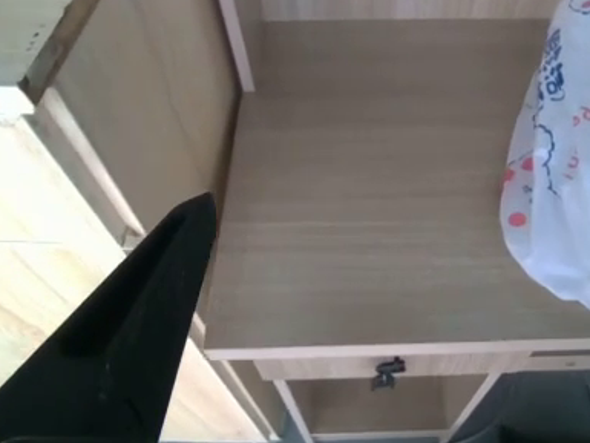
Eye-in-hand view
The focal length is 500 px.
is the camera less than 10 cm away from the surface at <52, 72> No
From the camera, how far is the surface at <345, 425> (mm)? Around 985 mm.
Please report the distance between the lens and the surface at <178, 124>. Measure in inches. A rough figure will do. Around 19 in.
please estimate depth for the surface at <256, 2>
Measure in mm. About 671 mm from the camera.
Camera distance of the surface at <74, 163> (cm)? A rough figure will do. Its depth is about 34 cm.
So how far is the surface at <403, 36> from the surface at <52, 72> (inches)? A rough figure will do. Looks like 20 in.
